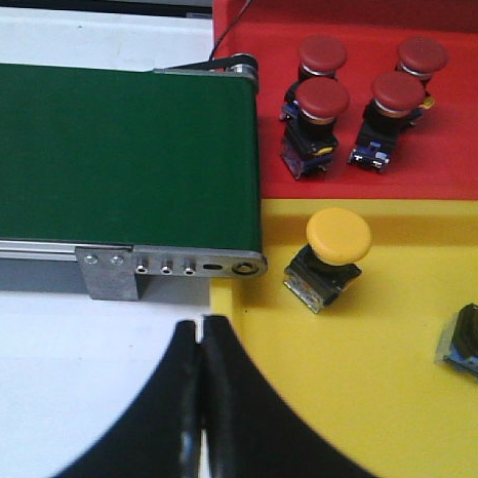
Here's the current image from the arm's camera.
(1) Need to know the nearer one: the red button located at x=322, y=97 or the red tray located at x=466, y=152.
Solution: red button
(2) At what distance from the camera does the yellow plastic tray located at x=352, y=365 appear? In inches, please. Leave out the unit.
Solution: 12.9
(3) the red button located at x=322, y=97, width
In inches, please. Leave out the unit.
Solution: 1.4
